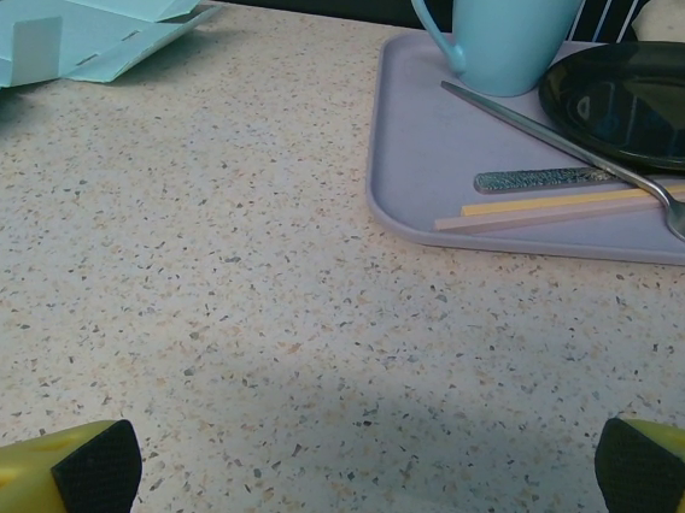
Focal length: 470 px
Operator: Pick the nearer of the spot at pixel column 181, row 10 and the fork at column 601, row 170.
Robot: The fork at column 601, row 170.
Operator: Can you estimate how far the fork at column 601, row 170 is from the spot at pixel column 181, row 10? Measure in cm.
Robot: 34.4 cm.
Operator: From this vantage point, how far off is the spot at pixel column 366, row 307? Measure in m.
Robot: 0.212 m.
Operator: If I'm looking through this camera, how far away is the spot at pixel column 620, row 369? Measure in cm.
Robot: 19.1 cm.
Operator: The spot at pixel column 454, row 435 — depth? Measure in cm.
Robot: 17.4 cm.
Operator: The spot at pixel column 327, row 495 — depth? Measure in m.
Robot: 0.160 m.
